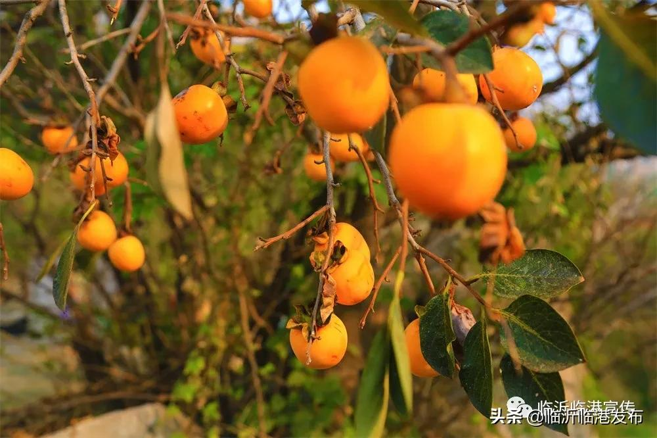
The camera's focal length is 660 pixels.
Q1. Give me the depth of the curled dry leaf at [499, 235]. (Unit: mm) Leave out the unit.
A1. 406

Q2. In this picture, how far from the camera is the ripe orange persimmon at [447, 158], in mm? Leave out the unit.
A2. 322

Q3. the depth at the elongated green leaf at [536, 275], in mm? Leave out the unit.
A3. 486

